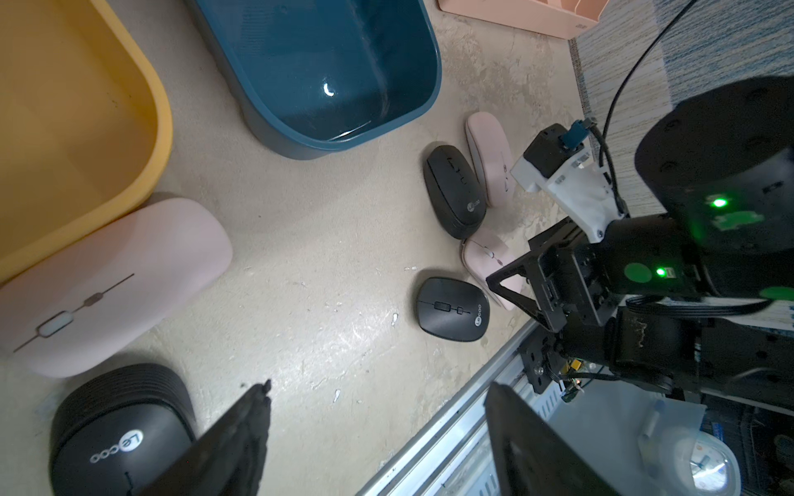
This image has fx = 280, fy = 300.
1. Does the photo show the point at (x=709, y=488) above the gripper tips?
no
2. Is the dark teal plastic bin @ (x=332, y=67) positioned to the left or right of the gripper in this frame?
left
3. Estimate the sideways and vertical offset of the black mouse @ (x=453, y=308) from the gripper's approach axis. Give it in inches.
right by 2.7 / down by 3.8
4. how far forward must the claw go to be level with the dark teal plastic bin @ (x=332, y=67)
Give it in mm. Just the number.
221
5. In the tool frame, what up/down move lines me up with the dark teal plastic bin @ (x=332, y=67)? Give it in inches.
up by 4.1
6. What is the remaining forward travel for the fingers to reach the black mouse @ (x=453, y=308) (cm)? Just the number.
15.9
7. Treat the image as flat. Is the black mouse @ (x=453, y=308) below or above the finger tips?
above
